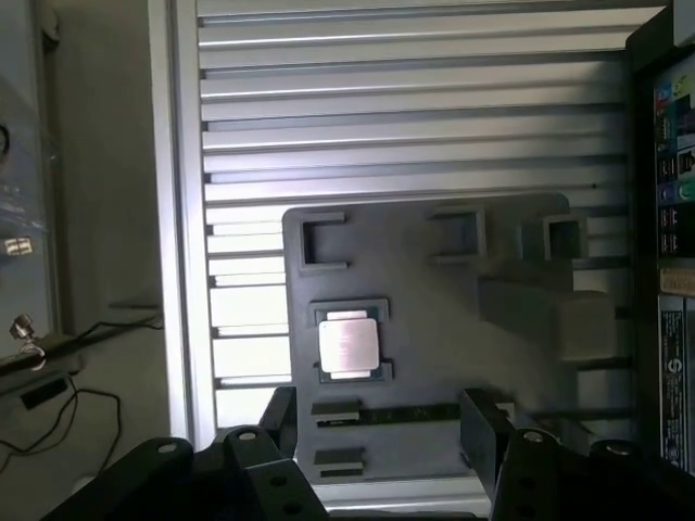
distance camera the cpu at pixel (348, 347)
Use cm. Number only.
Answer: 31
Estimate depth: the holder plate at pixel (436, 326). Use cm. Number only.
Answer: 32
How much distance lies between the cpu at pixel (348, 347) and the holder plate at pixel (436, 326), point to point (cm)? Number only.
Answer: 7
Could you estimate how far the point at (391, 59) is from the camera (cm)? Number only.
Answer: 32
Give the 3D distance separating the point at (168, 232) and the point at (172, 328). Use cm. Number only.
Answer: 7
